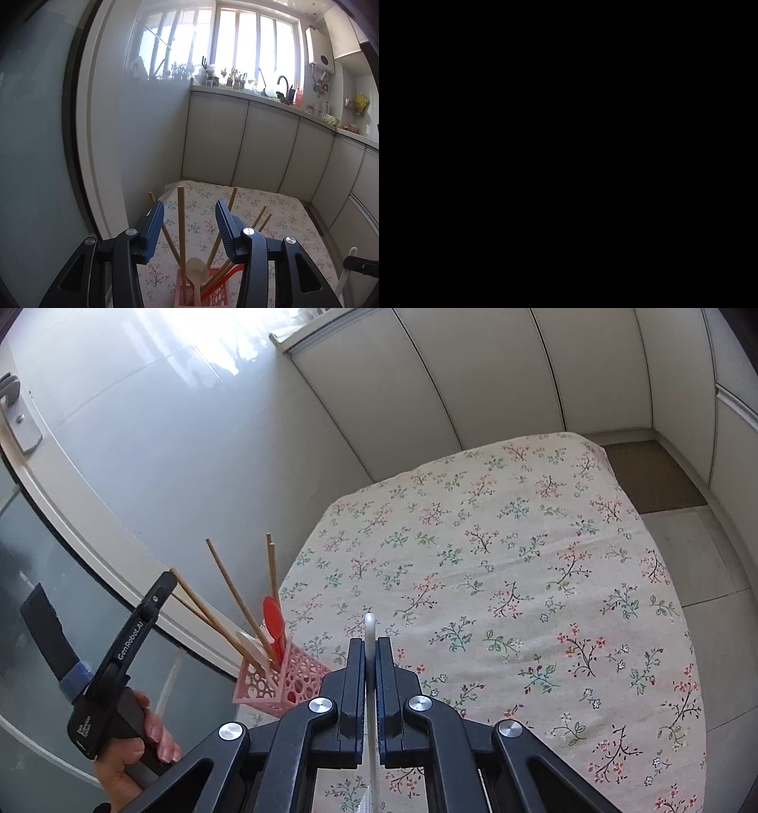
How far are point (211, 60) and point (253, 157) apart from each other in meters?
1.221

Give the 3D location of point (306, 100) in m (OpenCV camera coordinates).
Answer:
(1.283, -0.730, 1.114)

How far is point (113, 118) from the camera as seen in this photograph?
0.171 metres

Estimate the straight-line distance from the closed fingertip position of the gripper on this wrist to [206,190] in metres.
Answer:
0.461

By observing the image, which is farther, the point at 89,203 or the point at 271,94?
the point at 271,94

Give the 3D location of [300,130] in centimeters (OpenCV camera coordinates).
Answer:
(79.9, -26.0, 81.9)

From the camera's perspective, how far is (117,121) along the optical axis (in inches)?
7.13

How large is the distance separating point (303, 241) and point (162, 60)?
84.9 cm

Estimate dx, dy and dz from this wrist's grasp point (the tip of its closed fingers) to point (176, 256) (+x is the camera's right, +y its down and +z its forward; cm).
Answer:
(-1.9, 8.8, 4.2)

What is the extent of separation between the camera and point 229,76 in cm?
131.3

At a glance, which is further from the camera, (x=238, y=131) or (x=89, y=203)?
(x=238, y=131)

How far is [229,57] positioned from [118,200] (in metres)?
1.772

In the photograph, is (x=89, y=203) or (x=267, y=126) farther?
(x=267, y=126)

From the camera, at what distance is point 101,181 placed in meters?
0.170

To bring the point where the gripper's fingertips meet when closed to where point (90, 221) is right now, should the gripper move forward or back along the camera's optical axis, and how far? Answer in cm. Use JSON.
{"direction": "forward", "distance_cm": 3.2}

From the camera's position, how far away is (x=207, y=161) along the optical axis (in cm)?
108.7

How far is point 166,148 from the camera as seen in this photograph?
2.452 ft

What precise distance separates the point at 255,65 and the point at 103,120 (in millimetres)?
1762

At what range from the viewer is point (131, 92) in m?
0.360

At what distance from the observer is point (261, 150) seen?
3.121 feet

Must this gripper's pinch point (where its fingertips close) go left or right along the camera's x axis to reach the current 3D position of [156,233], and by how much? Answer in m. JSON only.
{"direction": "left", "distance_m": 0.022}

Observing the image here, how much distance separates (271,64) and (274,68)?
6.2 centimetres

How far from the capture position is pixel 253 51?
118.2 cm

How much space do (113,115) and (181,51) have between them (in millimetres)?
682

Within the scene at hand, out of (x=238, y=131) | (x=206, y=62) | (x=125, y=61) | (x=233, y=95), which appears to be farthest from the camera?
(x=206, y=62)

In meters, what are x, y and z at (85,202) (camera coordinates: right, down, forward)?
(-0.136, 0.046, 0.148)

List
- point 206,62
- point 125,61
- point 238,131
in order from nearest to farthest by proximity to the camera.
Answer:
point 125,61 < point 238,131 < point 206,62
